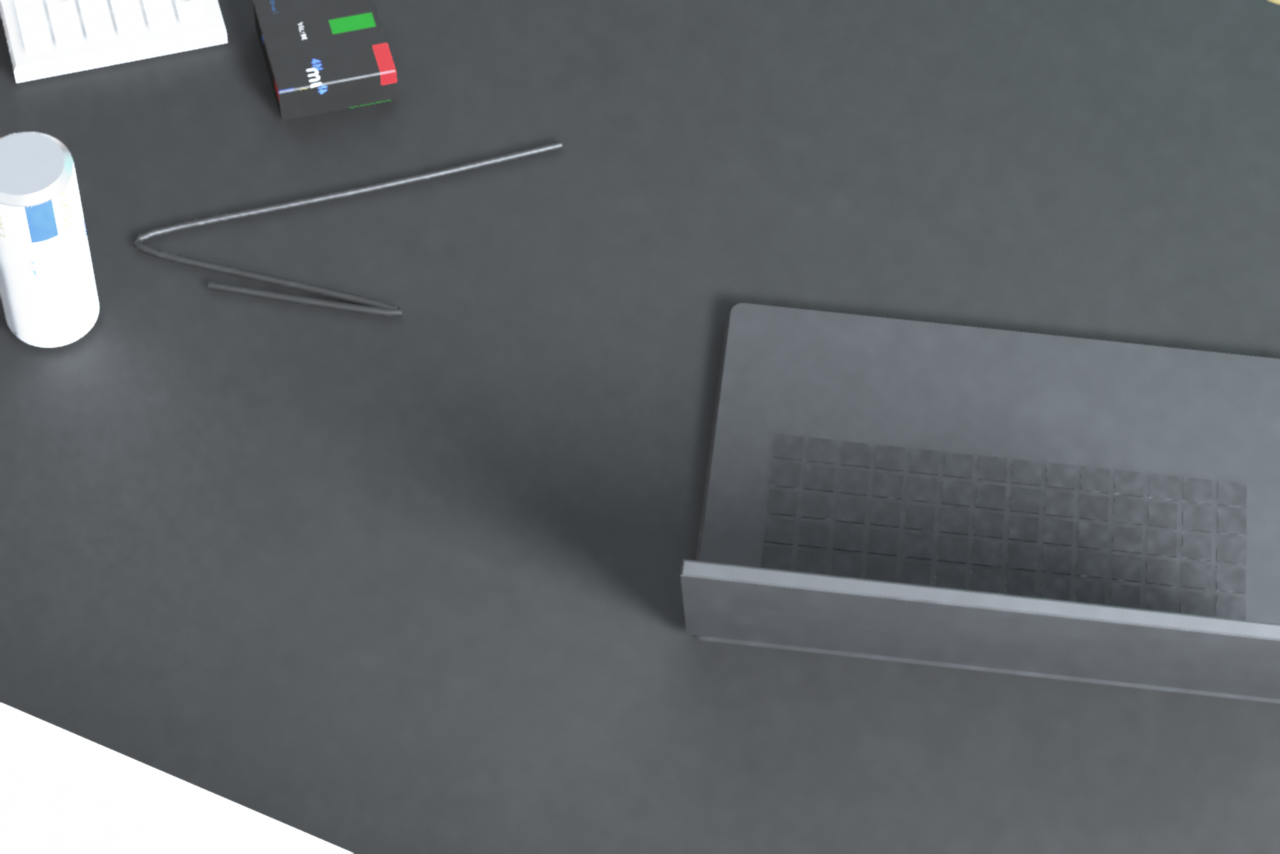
The actual distance between the can at <43, 243> and the point at <827, 365> is close to 0.44 meters.
The point at <827, 365> is at a depth of 1.87 meters.
Seen from the camera, the can at <43, 243> lies at a depth of 1.81 meters.
